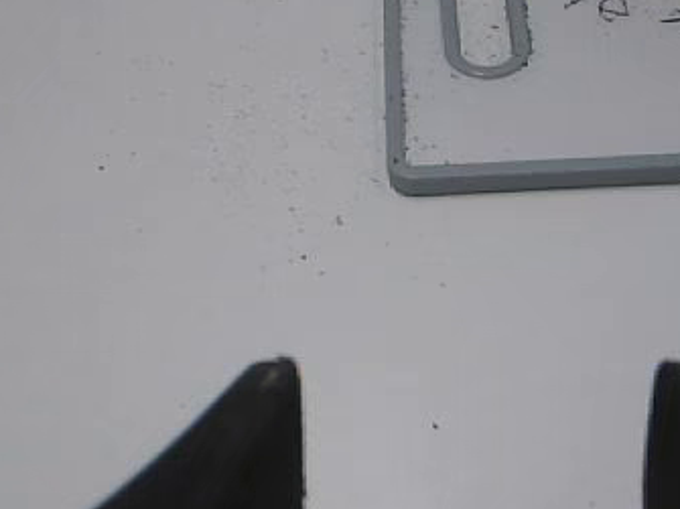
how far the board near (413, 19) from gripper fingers Approximately 373 millimetres
